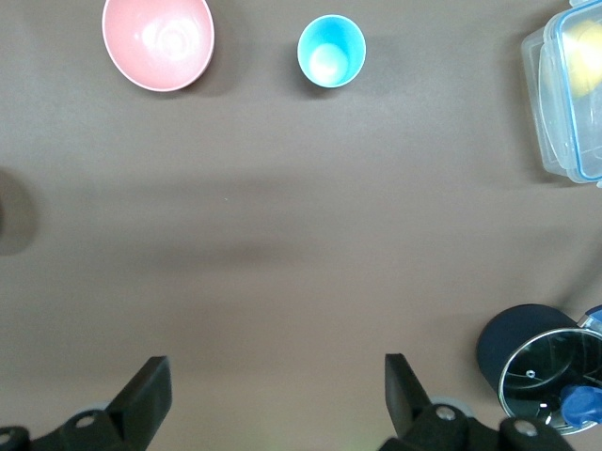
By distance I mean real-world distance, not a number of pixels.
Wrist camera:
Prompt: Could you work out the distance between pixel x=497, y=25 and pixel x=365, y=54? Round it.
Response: 17 centimeters

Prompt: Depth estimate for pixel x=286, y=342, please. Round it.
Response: 59 centimeters

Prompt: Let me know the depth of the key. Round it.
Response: key not found

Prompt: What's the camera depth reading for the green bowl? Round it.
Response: can't see any green bowl

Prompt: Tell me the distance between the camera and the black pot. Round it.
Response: 55 centimeters

